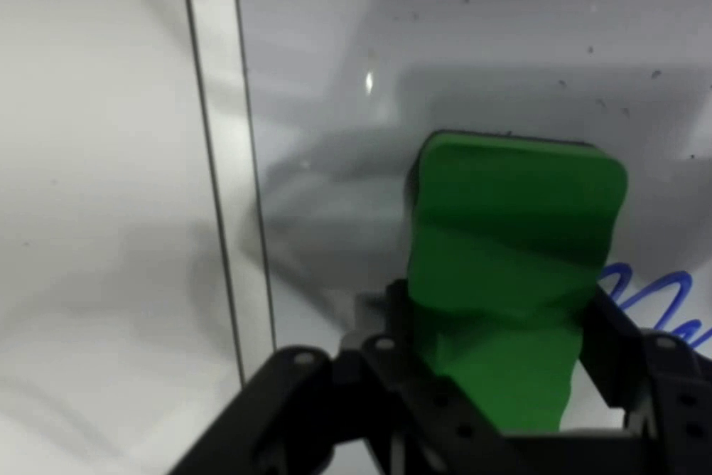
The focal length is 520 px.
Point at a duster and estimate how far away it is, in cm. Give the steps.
Location: (519, 235)
Endpoints: (407, 274), (593, 292)
Span in the image = √((593 − 407)² + (292 − 274)²) = 187 px
True span ≈ 5.3 cm
Depth = focal length × true span ÷ span in the image = 520 × 5.3 ÷ 187 = 14.7 cm
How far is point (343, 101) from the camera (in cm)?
14.8
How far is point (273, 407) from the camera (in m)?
0.100
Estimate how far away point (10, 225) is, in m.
0.162
